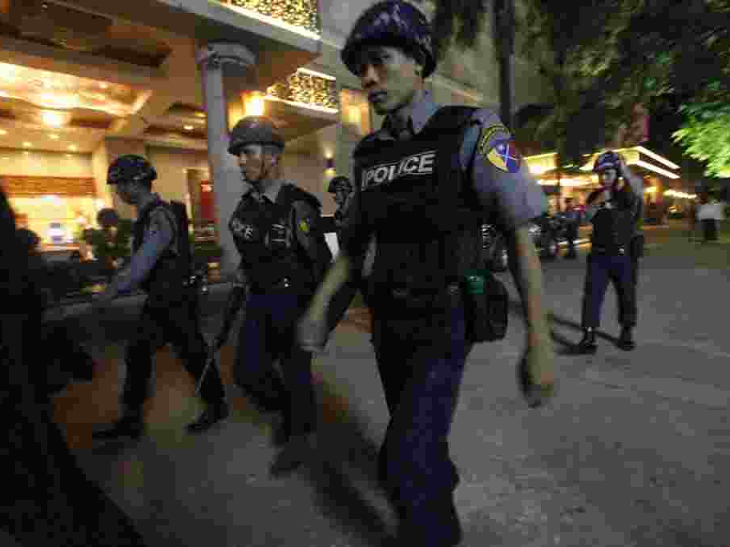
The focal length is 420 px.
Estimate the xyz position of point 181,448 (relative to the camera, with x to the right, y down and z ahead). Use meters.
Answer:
(-1.21, 1.15, 2.69)

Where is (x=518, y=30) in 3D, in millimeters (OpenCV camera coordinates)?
(4844, -7670, 13372)

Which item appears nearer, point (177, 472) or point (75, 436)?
point (177, 472)

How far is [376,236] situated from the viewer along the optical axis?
5.04 ft

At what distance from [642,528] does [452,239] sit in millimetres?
1519

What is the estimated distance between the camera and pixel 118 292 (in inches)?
98.0

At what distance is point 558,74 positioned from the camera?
19.3 metres

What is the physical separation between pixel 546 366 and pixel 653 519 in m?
1.19

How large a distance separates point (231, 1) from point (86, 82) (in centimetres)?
441

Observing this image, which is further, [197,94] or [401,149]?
[197,94]

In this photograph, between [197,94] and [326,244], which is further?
[197,94]

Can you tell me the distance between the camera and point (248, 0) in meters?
8.58

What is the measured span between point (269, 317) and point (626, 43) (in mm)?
14267

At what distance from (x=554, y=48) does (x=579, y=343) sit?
14.1m

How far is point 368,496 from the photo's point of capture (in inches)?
82.4

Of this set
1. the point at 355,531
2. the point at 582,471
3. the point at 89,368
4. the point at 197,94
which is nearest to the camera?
the point at 89,368

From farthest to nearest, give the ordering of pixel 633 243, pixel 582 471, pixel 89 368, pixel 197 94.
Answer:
pixel 197 94, pixel 633 243, pixel 582 471, pixel 89 368

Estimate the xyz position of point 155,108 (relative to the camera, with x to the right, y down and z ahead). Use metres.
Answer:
(-6.09, -4.78, 11.83)

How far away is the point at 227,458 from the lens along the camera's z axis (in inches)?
99.8

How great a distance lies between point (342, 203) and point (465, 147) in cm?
459

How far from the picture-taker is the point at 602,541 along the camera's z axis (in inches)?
67.4

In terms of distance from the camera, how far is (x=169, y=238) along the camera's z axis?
2669 mm

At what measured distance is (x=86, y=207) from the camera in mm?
15125
